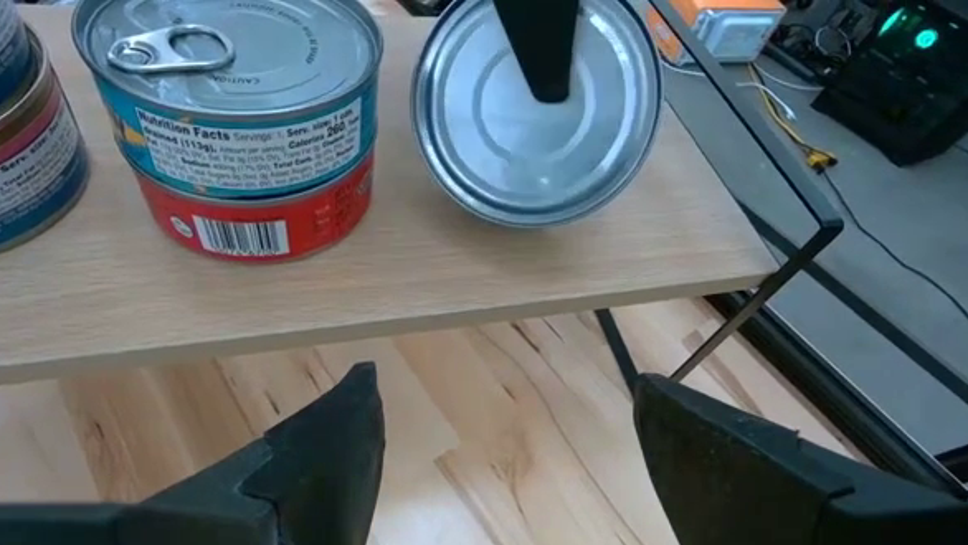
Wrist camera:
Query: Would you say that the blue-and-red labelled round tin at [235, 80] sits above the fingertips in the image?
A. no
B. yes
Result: B. yes
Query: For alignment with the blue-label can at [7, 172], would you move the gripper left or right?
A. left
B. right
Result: A. left
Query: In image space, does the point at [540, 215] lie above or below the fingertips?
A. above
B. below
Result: A. above
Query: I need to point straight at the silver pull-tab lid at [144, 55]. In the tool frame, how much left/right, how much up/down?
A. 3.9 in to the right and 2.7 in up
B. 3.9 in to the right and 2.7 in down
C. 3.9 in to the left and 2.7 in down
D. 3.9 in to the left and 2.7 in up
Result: D. 3.9 in to the left and 2.7 in up
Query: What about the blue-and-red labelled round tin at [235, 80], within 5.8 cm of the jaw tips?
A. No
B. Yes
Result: A. No
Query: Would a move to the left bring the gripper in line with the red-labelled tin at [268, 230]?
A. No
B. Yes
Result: B. Yes
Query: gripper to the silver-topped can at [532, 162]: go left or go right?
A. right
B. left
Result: A. right
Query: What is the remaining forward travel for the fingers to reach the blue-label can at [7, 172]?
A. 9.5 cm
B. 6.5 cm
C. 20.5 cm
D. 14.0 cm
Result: B. 6.5 cm
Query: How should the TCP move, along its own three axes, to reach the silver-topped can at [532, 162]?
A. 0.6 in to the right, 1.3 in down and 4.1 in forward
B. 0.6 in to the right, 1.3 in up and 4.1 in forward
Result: B. 0.6 in to the right, 1.3 in up and 4.1 in forward
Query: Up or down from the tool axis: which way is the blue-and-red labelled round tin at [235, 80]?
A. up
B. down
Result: A. up
